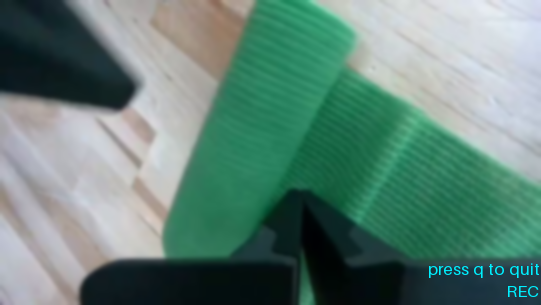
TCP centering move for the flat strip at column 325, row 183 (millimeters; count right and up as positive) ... (8, 11)
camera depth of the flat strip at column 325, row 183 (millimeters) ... 99
